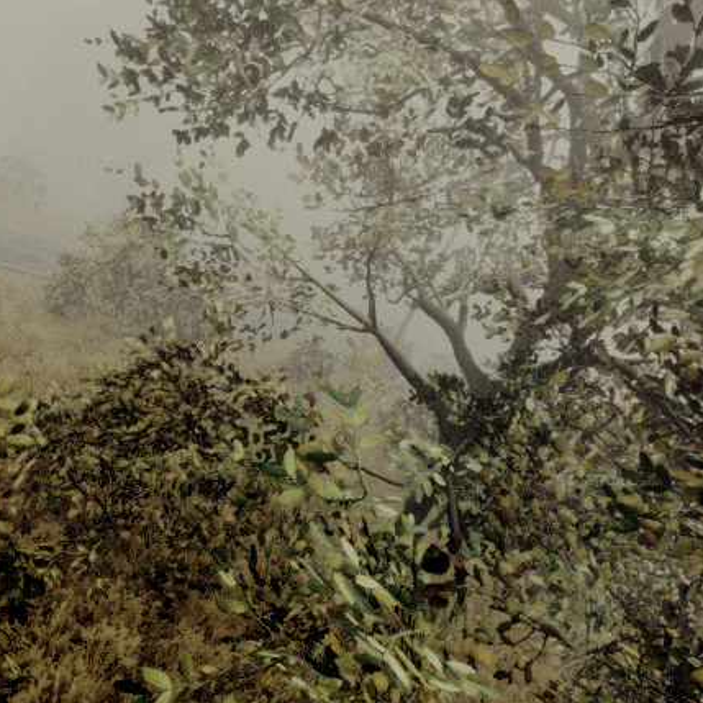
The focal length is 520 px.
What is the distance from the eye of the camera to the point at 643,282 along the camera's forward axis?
355cm

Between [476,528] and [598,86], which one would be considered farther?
[476,528]

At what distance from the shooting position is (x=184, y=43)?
15.8 feet

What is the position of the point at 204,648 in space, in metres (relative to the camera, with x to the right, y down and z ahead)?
(-1.54, 3.07, 5.19)

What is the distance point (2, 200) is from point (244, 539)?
95.4 feet

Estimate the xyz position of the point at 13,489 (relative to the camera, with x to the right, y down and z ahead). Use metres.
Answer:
(-1.49, 0.61, 2.14)

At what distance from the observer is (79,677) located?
4.41 m

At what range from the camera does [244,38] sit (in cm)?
530

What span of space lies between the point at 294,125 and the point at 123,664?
583cm

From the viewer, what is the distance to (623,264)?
9.34 ft

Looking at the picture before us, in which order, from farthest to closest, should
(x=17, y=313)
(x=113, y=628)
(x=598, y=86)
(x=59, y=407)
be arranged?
1. (x=17, y=313)
2. (x=59, y=407)
3. (x=113, y=628)
4. (x=598, y=86)

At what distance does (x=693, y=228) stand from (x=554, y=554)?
267cm

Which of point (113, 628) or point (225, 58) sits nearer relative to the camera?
point (113, 628)

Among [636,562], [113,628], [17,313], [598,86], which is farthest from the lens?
[17,313]

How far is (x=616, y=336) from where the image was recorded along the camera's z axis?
500 centimetres

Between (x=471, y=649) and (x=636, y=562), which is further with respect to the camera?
(x=636, y=562)

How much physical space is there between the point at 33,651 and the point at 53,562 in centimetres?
167

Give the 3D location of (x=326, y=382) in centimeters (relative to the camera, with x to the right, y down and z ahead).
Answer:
(-34, 40, 654)

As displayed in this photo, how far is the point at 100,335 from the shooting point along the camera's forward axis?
44.2 ft

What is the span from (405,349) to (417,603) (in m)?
24.3

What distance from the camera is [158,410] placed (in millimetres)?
5322
